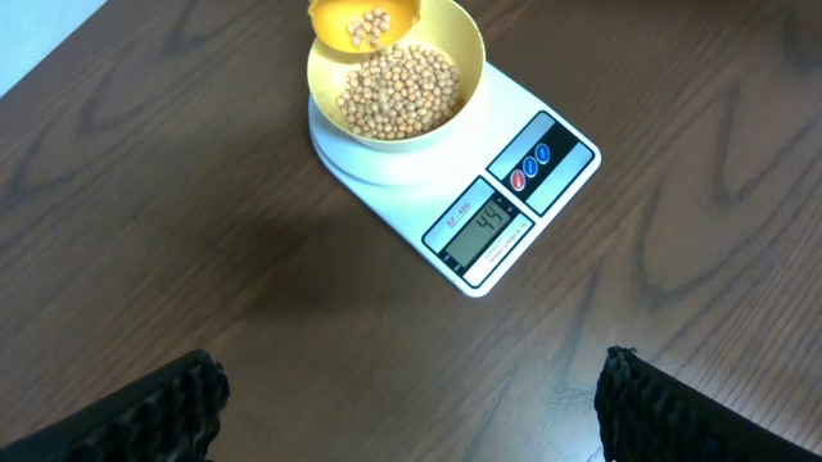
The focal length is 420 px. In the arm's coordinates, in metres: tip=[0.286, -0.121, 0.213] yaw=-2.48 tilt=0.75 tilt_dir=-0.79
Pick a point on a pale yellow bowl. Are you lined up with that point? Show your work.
Pale yellow bowl: pixel (446, 30)
Going straight down, the gripper lands at: (444, 363)
Gap right in the image: about 0.005 m
Gap up in the image: about 0.233 m
Image right, in the arm's axes = (cos(yaw), sin(yaw)) = (cos(-2.48), sin(-2.48)) = (-0.789, -0.614)
Image up, in the arm's axes = (-sin(yaw), cos(yaw)) = (0.614, -0.789)
Move = gap right * image right + gap up * image up = 0.005 * (-0.789, -0.614) + 0.233 * (0.614, -0.789) = (0.139, -0.187) m
Goal = tip + move = (0.286, -0.121) + (0.139, -0.187) = (0.425, -0.308) m
Length of the move = sqrt(0.139^2 + (-0.187)^2) = 0.233 m
Lined up (within 0.02 m)? 0.233 >= 0.02, so no
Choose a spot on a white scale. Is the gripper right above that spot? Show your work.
White scale: pixel (469, 194)
Going straight down, the gripper lands at: (444, 363)
Gap right in the image: about 0.020 m
Gap up in the image: about 0.121 m
Image right, in the arm's axes = (cos(yaw), sin(yaw)) = (cos(-2.48), sin(-2.48)) = (-0.789, -0.614)
Image up, in the arm's axes = (-sin(yaw), cos(yaw)) = (0.614, -0.789)
Move = gap right * image right + gap up * image up = 0.020 * (-0.789, -0.614) + 0.121 * (0.614, -0.789) = (0.059, -0.108) m
Goal = tip + move = (0.286, -0.121) + (0.059, -0.108) = (0.345, -0.229) m
Length of the move = sqrt(0.059^2 + (-0.108)^2) = 0.123 m
Lined up (within 0.02 m)? 0.123 >= 0.02, so no
